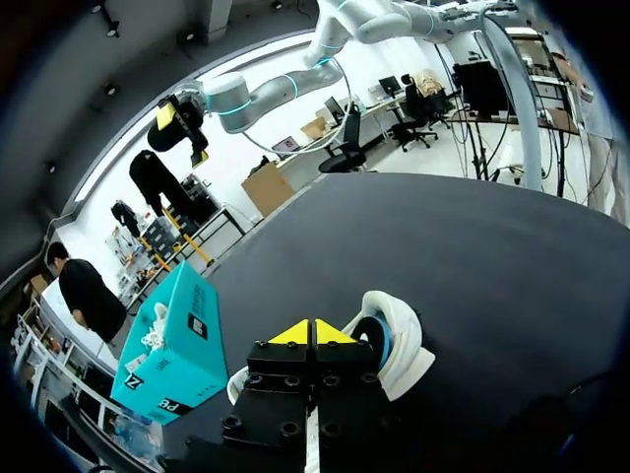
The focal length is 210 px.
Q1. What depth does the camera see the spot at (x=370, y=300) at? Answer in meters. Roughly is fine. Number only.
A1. 0.17

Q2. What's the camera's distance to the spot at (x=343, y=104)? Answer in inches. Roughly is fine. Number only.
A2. 121

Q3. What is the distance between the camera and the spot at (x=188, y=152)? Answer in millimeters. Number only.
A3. 2408

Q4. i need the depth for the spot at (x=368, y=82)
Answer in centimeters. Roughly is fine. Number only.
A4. 320

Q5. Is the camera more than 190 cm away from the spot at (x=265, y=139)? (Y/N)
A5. Y

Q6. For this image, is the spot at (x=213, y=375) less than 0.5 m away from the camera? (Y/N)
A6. Y

